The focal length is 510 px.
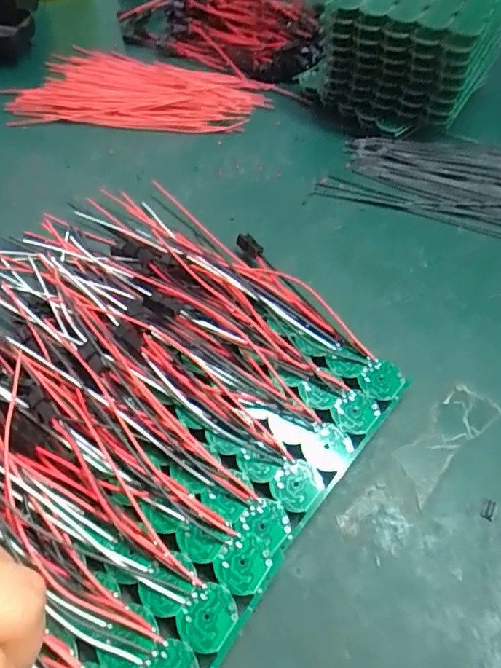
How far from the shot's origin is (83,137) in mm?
362

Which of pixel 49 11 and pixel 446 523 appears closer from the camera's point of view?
pixel 446 523

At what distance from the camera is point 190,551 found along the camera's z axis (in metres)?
0.193

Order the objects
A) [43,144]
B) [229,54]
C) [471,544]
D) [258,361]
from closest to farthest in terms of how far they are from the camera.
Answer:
1. [471,544]
2. [258,361]
3. [43,144]
4. [229,54]

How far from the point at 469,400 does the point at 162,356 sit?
0.145m

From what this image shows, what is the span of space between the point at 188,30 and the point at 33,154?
0.181m

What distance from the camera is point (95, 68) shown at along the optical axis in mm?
408

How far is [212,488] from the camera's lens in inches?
8.20

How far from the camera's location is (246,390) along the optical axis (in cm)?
23.1

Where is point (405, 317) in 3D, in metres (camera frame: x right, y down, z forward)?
(0.081, -0.009, 0.270)

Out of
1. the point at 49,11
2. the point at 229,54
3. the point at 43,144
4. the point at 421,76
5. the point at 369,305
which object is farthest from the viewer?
the point at 49,11

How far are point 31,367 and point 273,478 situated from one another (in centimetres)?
11.8

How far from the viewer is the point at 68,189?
325 millimetres

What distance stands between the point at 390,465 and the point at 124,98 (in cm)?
32.5

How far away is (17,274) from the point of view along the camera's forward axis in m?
0.281

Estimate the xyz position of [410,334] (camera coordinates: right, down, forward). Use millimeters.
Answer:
(82, 0, 265)

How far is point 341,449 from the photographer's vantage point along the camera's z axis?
0.219 metres

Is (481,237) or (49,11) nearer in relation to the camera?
(481,237)

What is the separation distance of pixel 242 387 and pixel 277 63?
11.18 inches

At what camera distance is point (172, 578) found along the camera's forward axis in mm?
188

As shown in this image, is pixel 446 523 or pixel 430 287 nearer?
pixel 446 523

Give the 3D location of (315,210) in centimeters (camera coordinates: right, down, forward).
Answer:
(4.0, -7.7, 31.7)

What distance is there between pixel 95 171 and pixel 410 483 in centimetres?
27.3
